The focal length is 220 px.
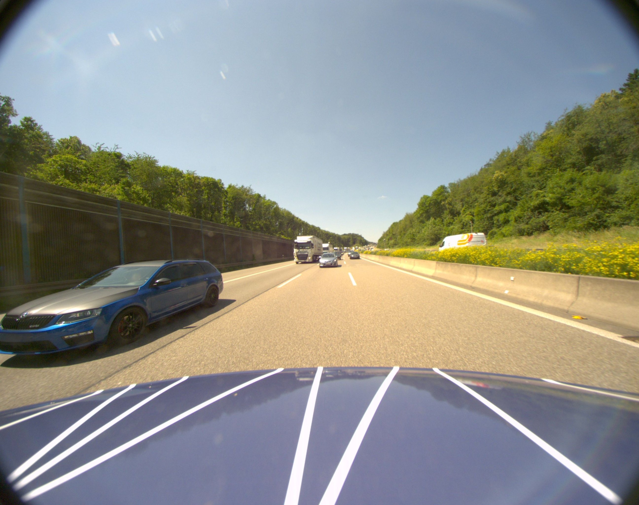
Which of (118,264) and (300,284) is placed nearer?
(300,284)

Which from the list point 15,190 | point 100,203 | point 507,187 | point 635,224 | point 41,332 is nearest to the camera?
point 41,332

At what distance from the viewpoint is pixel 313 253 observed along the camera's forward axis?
32.3 metres

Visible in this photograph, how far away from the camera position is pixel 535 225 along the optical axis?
35.4 metres

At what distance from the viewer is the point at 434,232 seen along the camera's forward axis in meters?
76.6

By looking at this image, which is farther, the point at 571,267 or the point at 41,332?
the point at 571,267

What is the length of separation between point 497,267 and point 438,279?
3.05 metres

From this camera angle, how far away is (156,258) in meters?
15.5

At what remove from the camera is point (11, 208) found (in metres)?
8.72

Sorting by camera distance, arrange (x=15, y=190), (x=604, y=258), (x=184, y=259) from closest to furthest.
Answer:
1. (x=604, y=258)
2. (x=15, y=190)
3. (x=184, y=259)

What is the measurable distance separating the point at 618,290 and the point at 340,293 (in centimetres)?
667

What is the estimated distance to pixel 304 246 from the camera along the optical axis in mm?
33248

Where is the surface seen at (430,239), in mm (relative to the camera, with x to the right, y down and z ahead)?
(38966, -5547, 79473)

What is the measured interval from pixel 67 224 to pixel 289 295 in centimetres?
1116

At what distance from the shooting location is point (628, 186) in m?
23.7

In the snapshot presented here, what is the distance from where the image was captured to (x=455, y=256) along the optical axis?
10.5 meters

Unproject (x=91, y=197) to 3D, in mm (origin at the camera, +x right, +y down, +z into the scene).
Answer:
(-11955, -3012, 11683)

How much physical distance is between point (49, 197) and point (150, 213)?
546cm

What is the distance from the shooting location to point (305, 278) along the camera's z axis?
46.4ft

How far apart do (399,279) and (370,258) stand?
85.8ft

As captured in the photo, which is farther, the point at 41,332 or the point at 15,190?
the point at 15,190

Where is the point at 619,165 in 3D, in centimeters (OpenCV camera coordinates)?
(4458, -1334, 3343)

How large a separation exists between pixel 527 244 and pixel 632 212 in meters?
9.37
